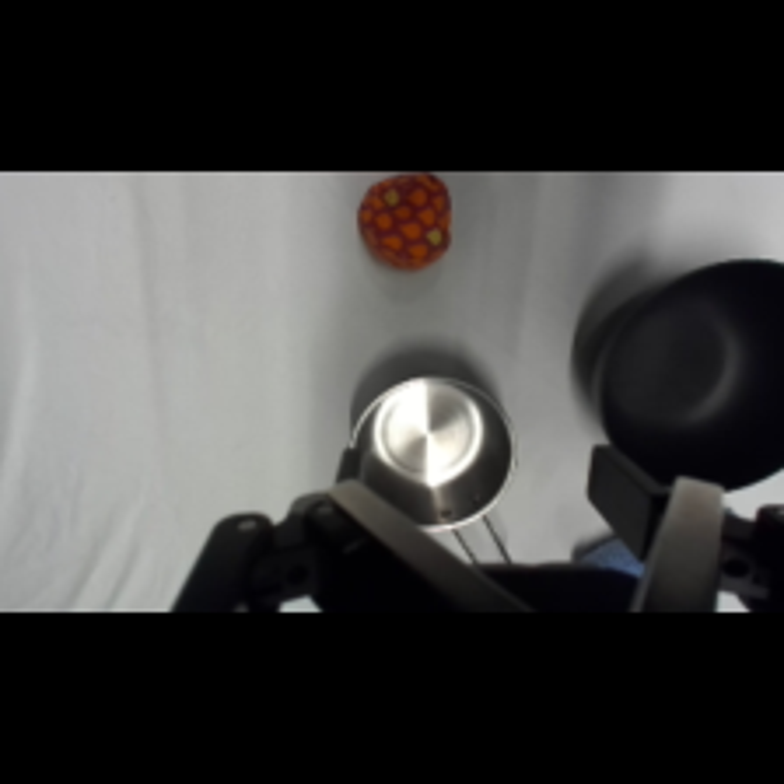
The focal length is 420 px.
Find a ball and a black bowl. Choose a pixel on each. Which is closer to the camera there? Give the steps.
Ball: pixel (404, 218), depth ≈ 28.7 cm
Black bowl: pixel (691, 376), depth ≈ 35.8 cm
Comparison: 28.7 < 35.8
Closer to the camera: ball
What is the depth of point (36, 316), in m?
0.35
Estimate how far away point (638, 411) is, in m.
0.37
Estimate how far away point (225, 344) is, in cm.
35.9
